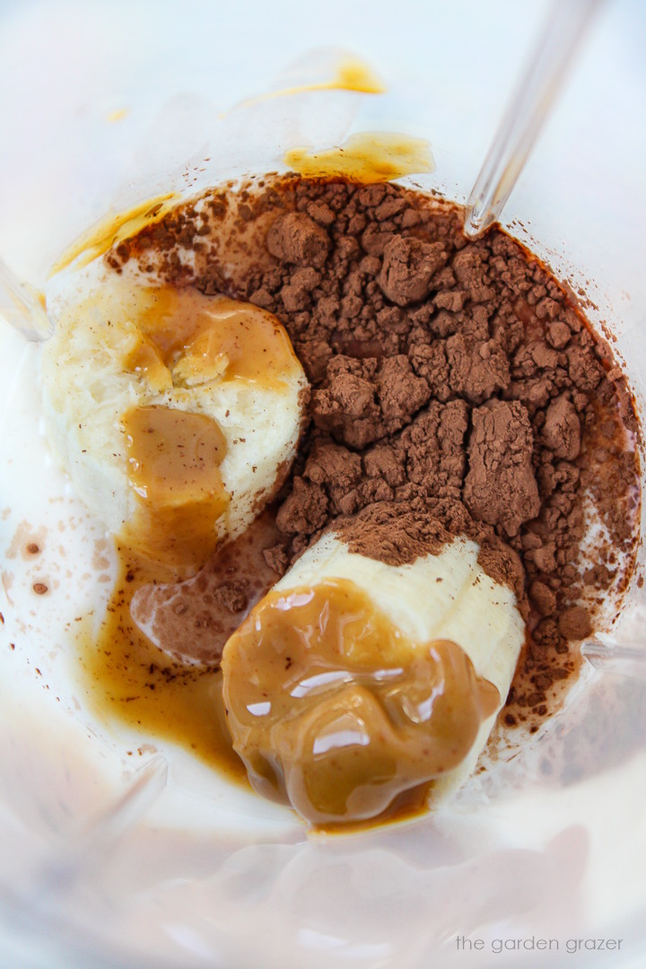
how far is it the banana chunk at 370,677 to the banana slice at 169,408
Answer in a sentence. My estimate is 41mm.
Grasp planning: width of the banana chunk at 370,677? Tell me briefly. Approximately 34mm.
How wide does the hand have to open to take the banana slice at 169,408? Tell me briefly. Close to 32mm.
